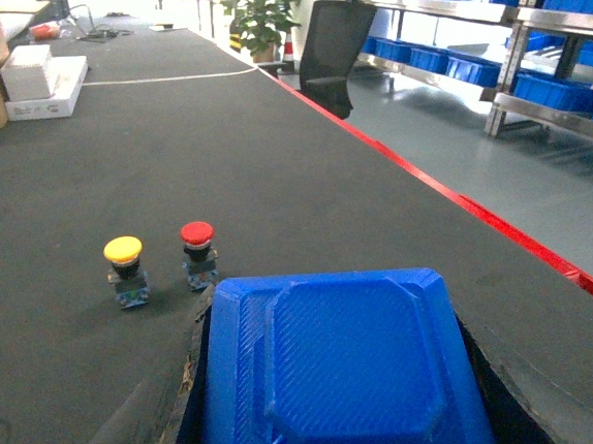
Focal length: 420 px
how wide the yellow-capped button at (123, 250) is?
My estimate is 3.9 cm.
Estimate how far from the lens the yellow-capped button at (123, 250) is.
I'd say 44.5 cm.
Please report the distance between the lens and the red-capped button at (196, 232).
It's roughly 47.3 cm from the lens.
